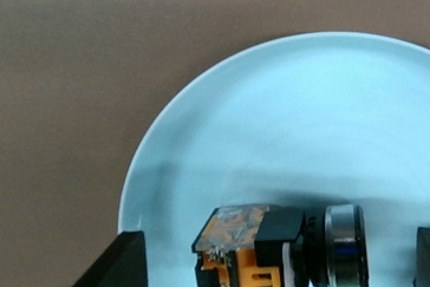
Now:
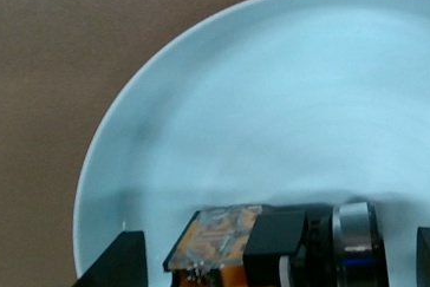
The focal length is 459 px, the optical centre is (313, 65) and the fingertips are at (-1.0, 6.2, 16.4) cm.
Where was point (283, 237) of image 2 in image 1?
[286, 229]
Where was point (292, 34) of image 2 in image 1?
[298, 68]
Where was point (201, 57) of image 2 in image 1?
[224, 85]
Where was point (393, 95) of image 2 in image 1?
[378, 118]
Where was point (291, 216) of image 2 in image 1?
[292, 214]
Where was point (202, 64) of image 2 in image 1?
[225, 90]
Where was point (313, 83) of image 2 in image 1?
[314, 106]
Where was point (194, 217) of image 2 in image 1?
[214, 213]
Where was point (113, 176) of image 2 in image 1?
[152, 175]
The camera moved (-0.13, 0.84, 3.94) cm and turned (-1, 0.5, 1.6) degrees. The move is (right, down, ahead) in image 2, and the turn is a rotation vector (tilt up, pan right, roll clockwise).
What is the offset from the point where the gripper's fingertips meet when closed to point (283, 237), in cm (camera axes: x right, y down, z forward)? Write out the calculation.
Same point in image 1: (286, 229)
Lens distortion: small
Without the rotation = (286, 229) rotated by (1, -0.5, -1.6) degrees = (287, 221)
Shift in y = 221 − 237 = -16 px
Pixels from centre = 221 − 65 = 156 px
Depth = (focal length × move down − pixels from centre × move ahead) ÷ shift = (459 × 0.84 − 156 × 3.94) ÷ (-16) = (385.56 − 614.64) ÷ (-16) = -229.08 ÷ (-16) = 14.3 cm
Right of the camera = (x − centre x) × depth ÷ focal length = (283 − 313) × 14.3 ÷ 459 = -0.9 cm
Down from the camera = (y − centre y) × depth ÷ focal length = (237 − 65) × 14.3 ÷ 459 = 5.4 cm
From the fingertips = (right, down, depth) − fingertips = (-0.9, 5.4, 14.3) − (-1.0, 6.2, 16.4) = (0.1, -0.8, -2.1) cm
Between the fingers? maybe
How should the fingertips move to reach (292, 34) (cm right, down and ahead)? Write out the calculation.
Same point in image 1: (298, 68)
Lens distortion: small
Without the rotation = (298, 68) rotated by (1, -0.5, -1.6) degrees = (294, 60)
Shift in y = 60 − 34 = 26 px
Pixels from centre = 60 − 65 = -5 px
Depth = (focal length × move down − pixels from centre × move ahead) ÷ shift = (459 × 0.84 − (-5) × 3.94) ÷ 26 = (385.56 − (-19.7)) ÷ 26 = 405.26 ÷ 26 = 15.6 cm
Right of the camera = (x − centre x) × depth ÷ focal length = (292 − 313) × 15.6 ÷ 459 = -0.7 cm
Down from the camera = (y − centre y) × depth ÷ focal length = (34 − 65) × 15.6 ÷ 459 = -1.1 cm
From the fingertips = (right, down, depth) − fingertips = (-0.7, -1.1, 15.6) − (-1.0, 6.2, 16.4) = (0.3, -7.3, -0.8) cm
Between the fingers? no
